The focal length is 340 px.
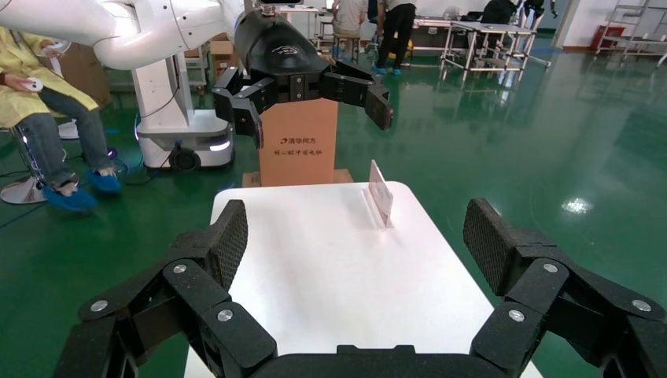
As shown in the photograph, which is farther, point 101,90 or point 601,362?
point 101,90

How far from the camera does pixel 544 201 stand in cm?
225.7

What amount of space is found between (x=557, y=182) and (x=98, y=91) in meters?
4.27

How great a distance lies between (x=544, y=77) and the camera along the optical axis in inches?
180.97

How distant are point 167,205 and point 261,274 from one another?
5.462 ft

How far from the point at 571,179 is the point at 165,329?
299.4 cm

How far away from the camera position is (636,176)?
253.7 centimetres

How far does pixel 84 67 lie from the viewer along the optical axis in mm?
3262

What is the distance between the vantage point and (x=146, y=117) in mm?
2442

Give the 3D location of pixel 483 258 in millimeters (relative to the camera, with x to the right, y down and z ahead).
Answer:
(58, 26, 134)

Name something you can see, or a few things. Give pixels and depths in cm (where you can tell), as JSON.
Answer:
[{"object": "clear card stand", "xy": [379, 194]}, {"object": "table", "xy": [315, 260], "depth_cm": 78.5}]

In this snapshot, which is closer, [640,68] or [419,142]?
[419,142]

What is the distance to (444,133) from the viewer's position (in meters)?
3.13

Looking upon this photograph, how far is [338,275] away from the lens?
0.74 meters

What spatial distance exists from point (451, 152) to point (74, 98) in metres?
2.62

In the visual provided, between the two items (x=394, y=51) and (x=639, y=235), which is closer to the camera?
(x=639, y=235)

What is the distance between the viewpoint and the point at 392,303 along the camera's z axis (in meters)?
0.68

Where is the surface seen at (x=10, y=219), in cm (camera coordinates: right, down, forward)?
(-196.8, 16.1, 205.8)
